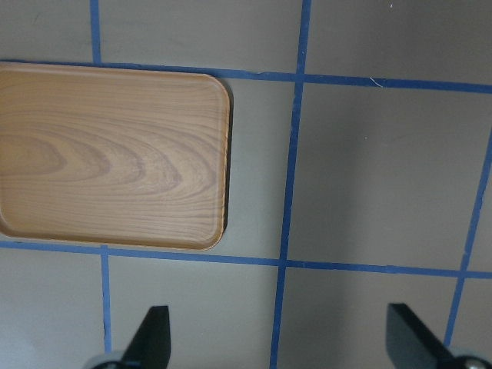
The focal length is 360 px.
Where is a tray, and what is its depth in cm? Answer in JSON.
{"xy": [113, 154], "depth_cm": 45.3}
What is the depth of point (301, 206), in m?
0.464
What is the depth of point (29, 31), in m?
0.422
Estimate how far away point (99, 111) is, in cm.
44.1
